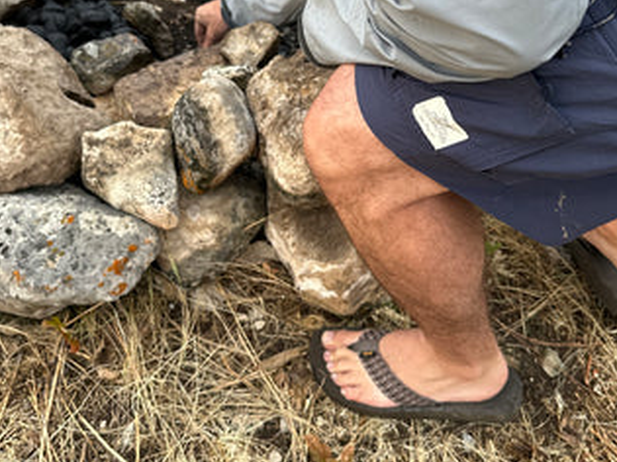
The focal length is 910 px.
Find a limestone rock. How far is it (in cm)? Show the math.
Pixel: (286, 122)
Edge pixels: (283, 57), (290, 200)
Apparent span = √((290 - 283)² + (200 - 57)²) = 143 px
Physical span ≈ 19.9 cm
Depth = focal length · physical span / apparent span = 910 · 19.9 / 143 = 126.6 cm
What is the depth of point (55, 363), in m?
1.229
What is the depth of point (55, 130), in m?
1.223
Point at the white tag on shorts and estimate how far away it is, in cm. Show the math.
Pixel: (439, 124)
Edge pixels: (422, 102), (455, 143)
Apparent span = √((455 - 422)² + (143 - 102)²) = 53 px
Physical span ≈ 5.8 cm
Depth = focal length · physical span / apparent span = 910 · 5.8 / 53 = 99.6 cm
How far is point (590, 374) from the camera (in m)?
1.314
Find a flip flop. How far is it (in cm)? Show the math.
Pixel: (406, 394)
Edge pixels: (310, 363), (516, 414)
Apparent span = √((516 - 310)² + (414 - 363)²) = 212 px
Physical span ≈ 28.3 cm
Depth = focal length · physical span / apparent span = 910 · 28.3 / 212 = 121.5 cm
